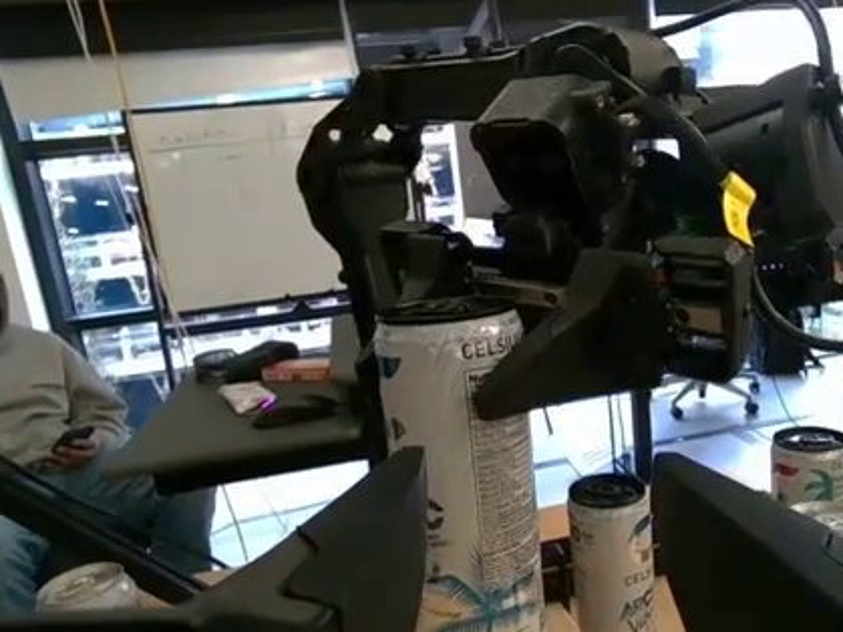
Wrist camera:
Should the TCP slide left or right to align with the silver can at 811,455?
right

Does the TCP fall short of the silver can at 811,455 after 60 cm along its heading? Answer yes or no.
no

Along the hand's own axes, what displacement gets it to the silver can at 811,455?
22.5 cm right, 18.2 cm down, 33.6 cm forward

